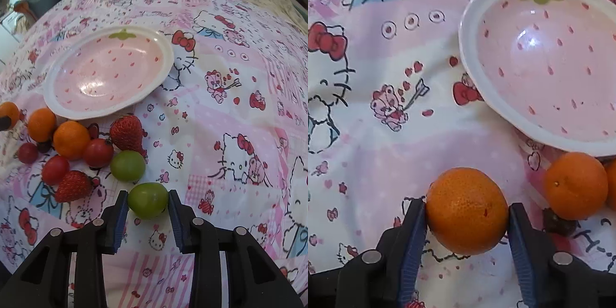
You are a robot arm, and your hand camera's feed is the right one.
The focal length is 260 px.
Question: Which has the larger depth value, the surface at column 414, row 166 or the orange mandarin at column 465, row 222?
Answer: the surface at column 414, row 166

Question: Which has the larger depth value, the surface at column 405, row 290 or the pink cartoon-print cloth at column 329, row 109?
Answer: the pink cartoon-print cloth at column 329, row 109

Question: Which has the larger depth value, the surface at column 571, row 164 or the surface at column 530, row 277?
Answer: the surface at column 571, row 164

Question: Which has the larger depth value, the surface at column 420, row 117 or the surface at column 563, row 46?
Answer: the surface at column 563, row 46

